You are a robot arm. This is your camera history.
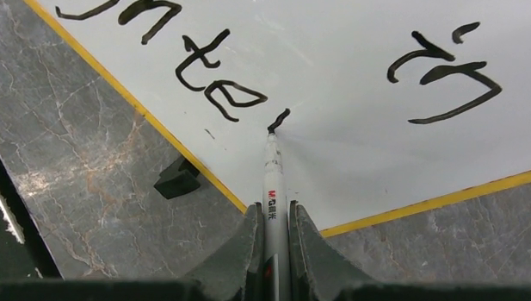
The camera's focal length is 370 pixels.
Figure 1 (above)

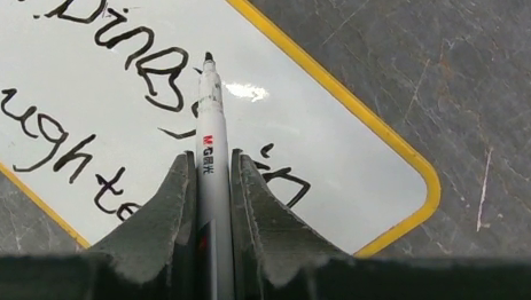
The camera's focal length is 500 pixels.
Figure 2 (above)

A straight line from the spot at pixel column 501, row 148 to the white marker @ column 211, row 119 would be 34.1 centimeters long.
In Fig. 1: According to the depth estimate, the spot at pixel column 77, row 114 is 22.8 centimeters from the camera.
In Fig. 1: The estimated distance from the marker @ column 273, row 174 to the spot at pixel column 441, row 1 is 8.8 centimeters.
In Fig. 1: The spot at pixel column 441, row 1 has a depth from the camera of 12.7 centimeters.
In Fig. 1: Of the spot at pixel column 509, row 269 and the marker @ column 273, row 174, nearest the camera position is the marker @ column 273, row 174.
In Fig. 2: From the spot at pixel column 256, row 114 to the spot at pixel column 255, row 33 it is 4.2 centimeters.
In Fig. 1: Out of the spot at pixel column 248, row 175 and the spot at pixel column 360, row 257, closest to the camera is the spot at pixel column 248, row 175.
